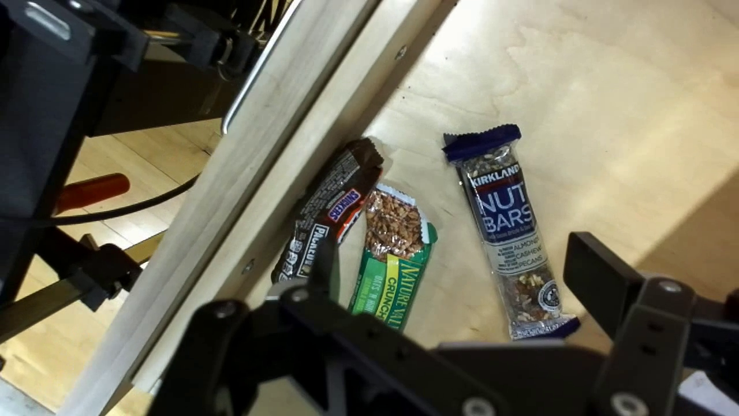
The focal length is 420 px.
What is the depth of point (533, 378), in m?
0.084
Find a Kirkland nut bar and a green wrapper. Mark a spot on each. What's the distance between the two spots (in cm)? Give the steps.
Kirkland nut bar: pixel (481, 153), depth ~ 25.7 cm
Green wrapper: pixel (401, 233), depth ~ 27.2 cm
Gap across the image ~ 6.8 cm
Depth gap = 27.2 - 25.7 = 1.5 cm
Total distance = sqrt(gap across the image**2 + depth gap**2) = sqrt(6.8**2 + 1.5**2) = 7.0 cm
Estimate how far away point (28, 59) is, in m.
0.206
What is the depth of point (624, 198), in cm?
26.7
